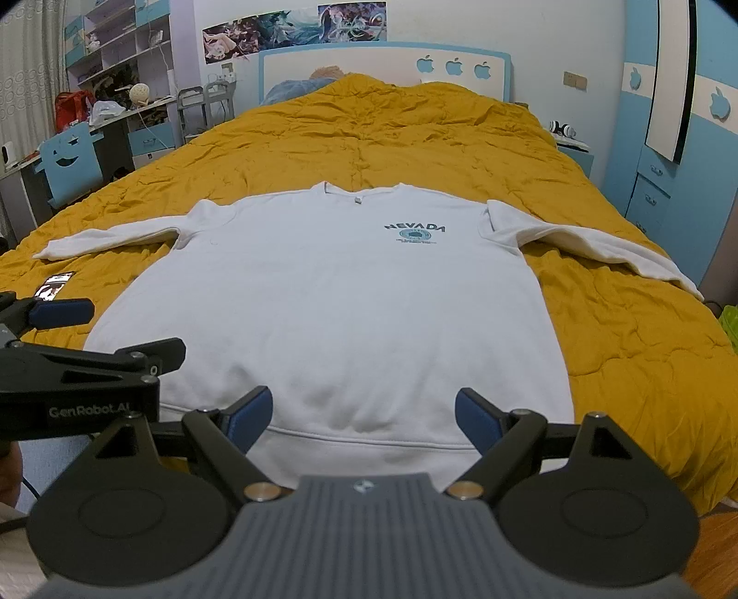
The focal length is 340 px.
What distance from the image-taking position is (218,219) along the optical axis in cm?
55.6

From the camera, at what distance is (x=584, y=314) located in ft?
1.09

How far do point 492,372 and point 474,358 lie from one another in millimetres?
20

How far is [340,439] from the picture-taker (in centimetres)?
23.8

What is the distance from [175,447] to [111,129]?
2718 mm

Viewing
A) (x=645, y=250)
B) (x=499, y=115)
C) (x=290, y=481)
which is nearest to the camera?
(x=290, y=481)

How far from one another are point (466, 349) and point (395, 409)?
0.09 m

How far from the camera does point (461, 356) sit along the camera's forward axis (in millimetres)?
282

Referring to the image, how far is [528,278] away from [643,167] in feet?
5.96

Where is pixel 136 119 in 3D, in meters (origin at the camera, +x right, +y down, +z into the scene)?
(-1.545, -1.301, 1.654)

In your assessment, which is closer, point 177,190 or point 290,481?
point 290,481

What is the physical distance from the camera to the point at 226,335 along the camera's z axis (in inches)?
11.60

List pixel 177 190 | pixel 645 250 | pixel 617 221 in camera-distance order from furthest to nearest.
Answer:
pixel 177 190, pixel 617 221, pixel 645 250

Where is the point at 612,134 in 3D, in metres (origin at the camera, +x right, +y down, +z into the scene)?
(1.588, -1.149, 1.569)

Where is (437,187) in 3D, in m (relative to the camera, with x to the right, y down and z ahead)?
(0.145, -0.256, 0.661)

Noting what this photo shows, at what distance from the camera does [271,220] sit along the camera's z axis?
55.0 cm

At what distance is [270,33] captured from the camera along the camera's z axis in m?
1.59

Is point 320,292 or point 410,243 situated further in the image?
point 410,243

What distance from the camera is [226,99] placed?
69.67 inches

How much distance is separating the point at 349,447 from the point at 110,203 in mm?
904

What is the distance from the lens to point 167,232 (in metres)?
0.46

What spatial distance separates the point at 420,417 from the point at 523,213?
18.19 inches

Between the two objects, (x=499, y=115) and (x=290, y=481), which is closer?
(x=290, y=481)
